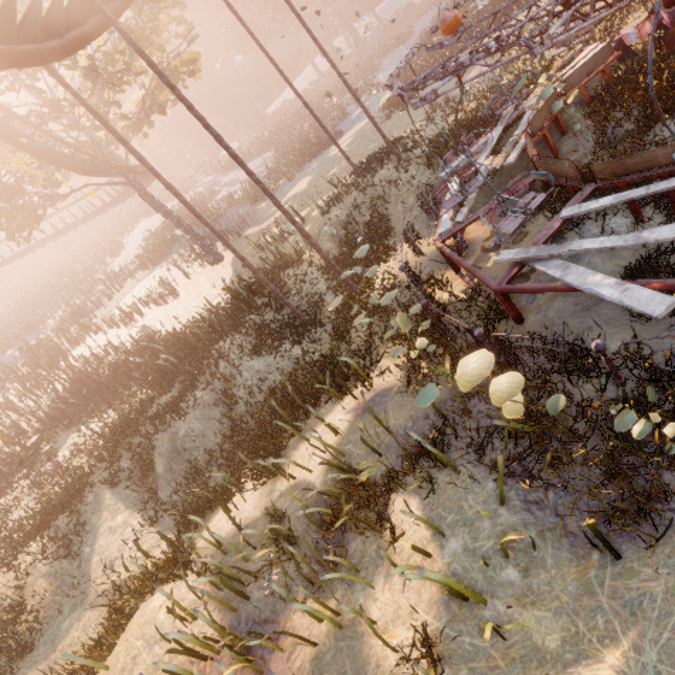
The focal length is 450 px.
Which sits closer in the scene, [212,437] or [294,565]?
[294,565]

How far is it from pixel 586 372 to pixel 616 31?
13690mm

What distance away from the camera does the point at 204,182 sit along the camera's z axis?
163 ft

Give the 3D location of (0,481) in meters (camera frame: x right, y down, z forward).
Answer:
(-13.00, 5.53, 18.80)

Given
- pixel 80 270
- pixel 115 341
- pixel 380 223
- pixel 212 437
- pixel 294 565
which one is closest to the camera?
pixel 294 565

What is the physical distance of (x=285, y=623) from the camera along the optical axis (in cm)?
732

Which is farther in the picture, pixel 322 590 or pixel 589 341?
pixel 322 590

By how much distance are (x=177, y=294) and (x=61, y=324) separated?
41.7 ft

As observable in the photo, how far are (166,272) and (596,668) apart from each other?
29697 millimetres

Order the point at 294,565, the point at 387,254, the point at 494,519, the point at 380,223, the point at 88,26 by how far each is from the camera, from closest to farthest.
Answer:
the point at 494,519
the point at 294,565
the point at 88,26
the point at 387,254
the point at 380,223

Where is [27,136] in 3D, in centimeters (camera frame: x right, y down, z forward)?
(-1149, -753, 1738)

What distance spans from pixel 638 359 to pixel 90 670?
37.5 ft

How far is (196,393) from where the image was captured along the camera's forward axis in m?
14.3

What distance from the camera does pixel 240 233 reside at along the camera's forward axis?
93.5 feet

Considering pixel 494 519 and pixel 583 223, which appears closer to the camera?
pixel 494 519

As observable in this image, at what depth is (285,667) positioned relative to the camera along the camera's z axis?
268 inches

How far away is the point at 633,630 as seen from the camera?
4.24m

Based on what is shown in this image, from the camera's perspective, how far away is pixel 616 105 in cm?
1029

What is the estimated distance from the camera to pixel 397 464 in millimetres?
7797

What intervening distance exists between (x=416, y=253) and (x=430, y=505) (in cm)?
725

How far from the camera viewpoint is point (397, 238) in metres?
15.4

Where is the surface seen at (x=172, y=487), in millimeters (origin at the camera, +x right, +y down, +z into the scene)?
(-4485, 4072, 12990)

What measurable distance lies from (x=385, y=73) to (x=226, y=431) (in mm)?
44060
